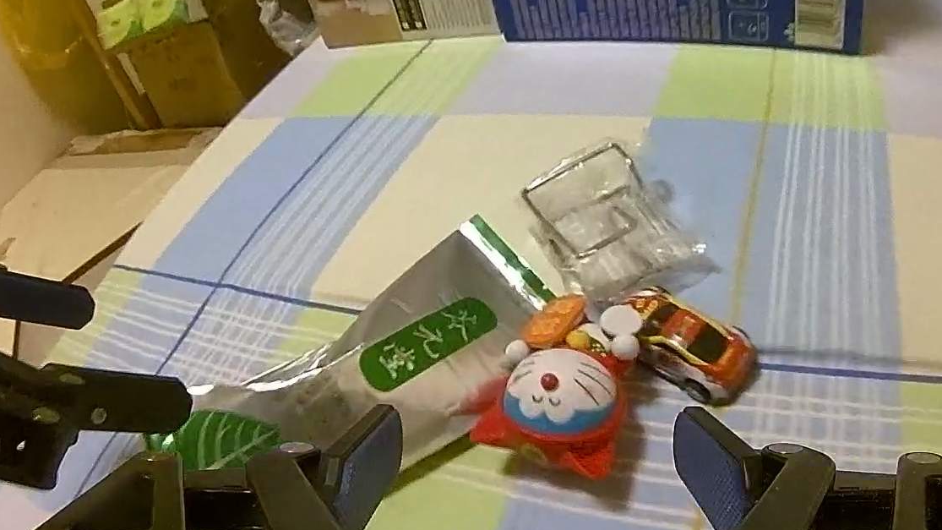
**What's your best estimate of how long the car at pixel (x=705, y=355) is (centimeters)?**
Around 4.8 cm.

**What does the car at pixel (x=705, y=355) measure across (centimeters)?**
Around 3.0 cm.

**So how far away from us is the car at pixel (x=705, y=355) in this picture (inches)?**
Around 9.3 in.

